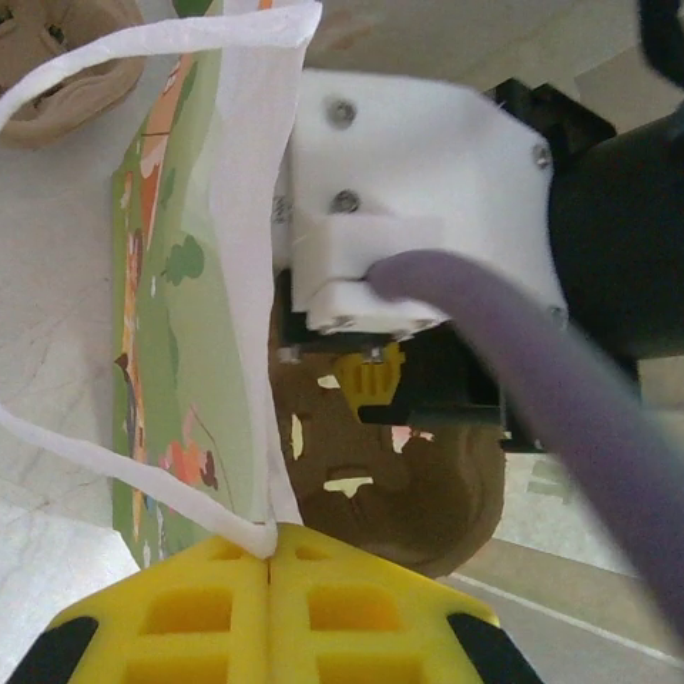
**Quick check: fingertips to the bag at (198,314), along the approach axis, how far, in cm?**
4.7 cm forward.

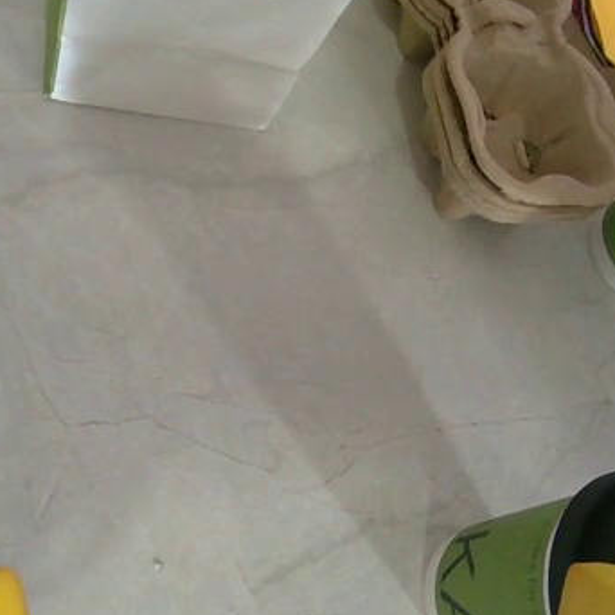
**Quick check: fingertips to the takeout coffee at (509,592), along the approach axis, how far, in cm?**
12.3 cm forward.

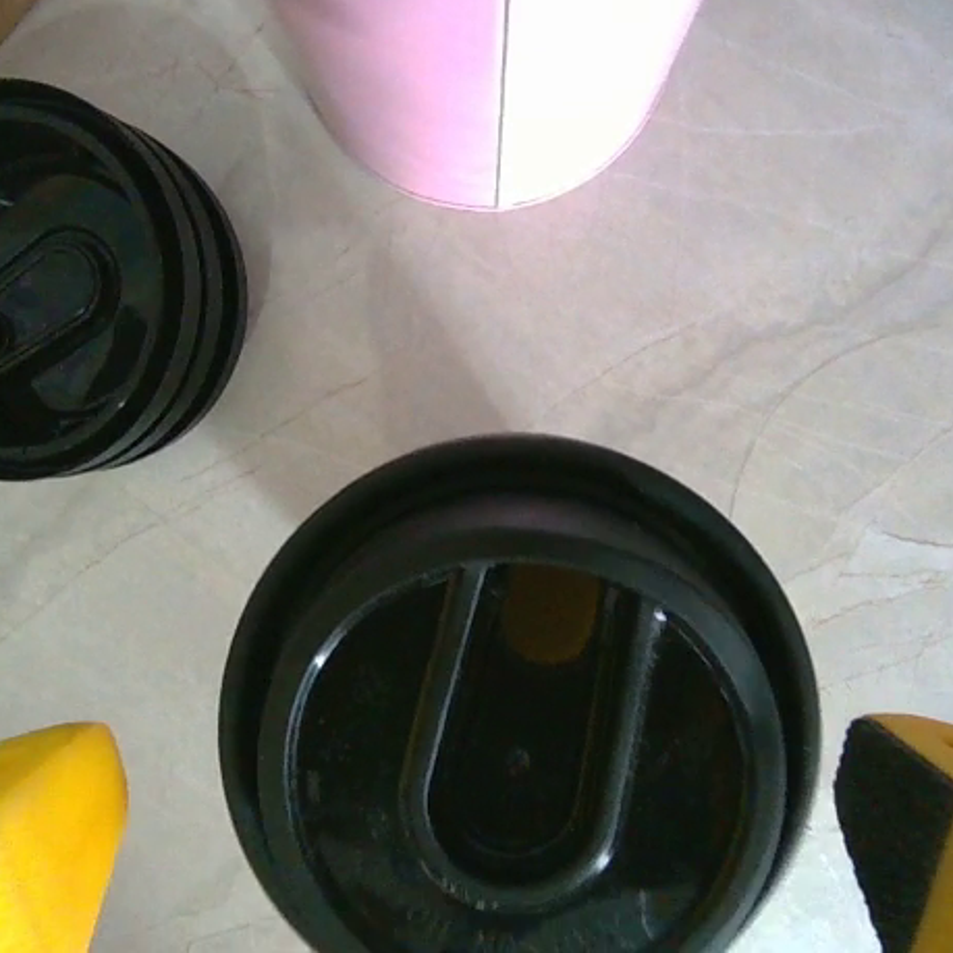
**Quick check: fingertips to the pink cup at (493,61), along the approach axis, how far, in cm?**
8.4 cm forward.

